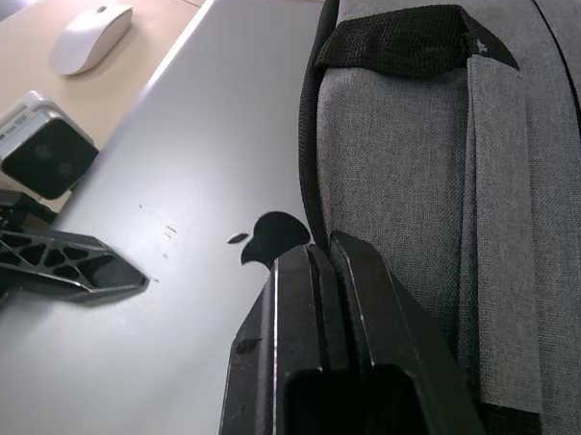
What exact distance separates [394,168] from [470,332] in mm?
48

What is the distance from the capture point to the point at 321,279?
72 mm

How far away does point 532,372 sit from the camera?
0.08 meters

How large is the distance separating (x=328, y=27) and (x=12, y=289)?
171 millimetres

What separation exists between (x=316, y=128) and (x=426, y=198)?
1.49 inches

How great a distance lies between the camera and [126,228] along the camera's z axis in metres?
0.17

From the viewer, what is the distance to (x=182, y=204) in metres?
0.16

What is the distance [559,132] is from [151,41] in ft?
1.28

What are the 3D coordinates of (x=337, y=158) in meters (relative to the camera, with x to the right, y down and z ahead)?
(0.013, -0.017, 0.111)

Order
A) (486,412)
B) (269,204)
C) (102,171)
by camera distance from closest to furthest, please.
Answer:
(486,412) < (269,204) < (102,171)

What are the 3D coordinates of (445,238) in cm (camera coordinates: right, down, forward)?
(4.0, 0.5, 9.8)

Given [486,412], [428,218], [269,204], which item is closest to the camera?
[486,412]

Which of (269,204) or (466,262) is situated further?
(269,204)

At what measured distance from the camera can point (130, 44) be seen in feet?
1.30

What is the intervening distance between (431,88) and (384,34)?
25mm

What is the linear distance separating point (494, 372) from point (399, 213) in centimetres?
4.3

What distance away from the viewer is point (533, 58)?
123 millimetres

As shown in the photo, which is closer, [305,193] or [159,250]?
[305,193]

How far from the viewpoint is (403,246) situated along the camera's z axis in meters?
0.10

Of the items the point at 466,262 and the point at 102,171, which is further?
the point at 102,171

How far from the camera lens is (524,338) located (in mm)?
80

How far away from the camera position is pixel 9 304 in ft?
0.54

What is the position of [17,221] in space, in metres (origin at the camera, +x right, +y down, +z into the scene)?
(-0.116, 0.002, 0.159)
